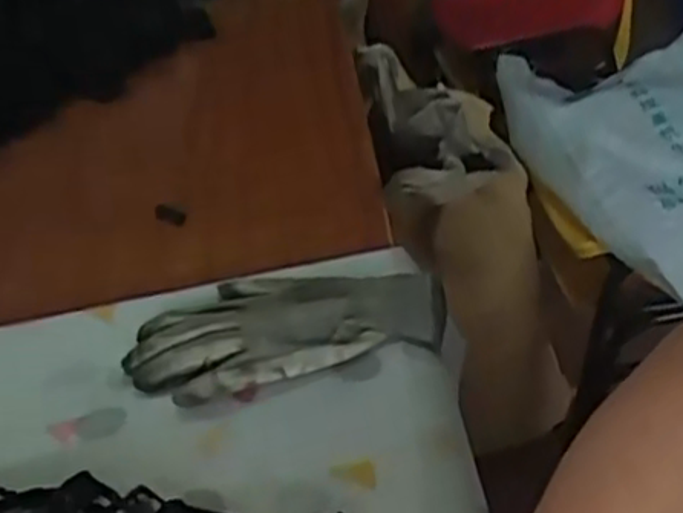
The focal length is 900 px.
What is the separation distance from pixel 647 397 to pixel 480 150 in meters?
0.687

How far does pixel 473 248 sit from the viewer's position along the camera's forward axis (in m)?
0.999

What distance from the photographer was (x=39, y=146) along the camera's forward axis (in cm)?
107.3

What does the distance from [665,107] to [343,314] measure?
2.031ft

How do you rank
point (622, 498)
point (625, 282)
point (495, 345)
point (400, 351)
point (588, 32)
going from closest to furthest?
point (622, 498) → point (400, 351) → point (625, 282) → point (495, 345) → point (588, 32)

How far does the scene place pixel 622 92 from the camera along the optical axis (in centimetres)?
111.5

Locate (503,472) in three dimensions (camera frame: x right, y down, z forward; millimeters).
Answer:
(226, 303, 1241)

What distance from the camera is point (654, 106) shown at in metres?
1.055

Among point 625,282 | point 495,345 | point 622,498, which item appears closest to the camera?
point 622,498

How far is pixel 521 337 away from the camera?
116.5cm

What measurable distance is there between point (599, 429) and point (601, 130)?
754 millimetres

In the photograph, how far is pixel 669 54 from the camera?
123.6cm

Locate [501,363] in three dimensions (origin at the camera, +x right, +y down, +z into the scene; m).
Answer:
(0.208, 0.140, 1.153)

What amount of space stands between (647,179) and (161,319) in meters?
0.591

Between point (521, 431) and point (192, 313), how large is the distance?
757 millimetres

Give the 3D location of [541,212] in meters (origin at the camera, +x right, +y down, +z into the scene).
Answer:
(0.263, -0.058, 1.162)

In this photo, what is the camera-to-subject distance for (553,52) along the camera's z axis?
1.477 m

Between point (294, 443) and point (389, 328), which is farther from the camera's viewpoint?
point (389, 328)

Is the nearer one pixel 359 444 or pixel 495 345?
pixel 359 444

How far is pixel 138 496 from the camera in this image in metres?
0.521

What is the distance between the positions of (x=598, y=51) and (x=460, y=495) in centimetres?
118.0

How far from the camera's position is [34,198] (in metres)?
1.147

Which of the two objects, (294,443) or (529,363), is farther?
(529,363)
